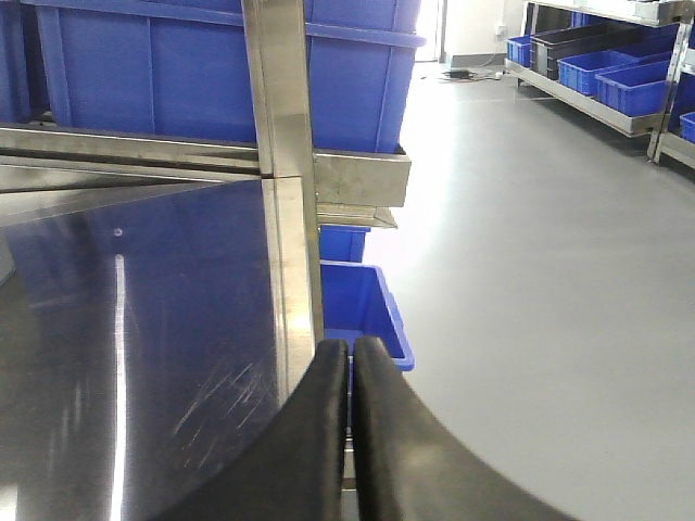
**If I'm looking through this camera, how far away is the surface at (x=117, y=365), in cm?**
34.7 centimetres.

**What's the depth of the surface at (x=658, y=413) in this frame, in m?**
1.339 metres.

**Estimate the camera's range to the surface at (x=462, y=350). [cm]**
156.9 centimetres.

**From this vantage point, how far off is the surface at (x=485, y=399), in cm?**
139.7 centimetres.

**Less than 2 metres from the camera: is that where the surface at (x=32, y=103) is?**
Yes.

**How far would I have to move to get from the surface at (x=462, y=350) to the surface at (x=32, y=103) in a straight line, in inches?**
48.9 inches.

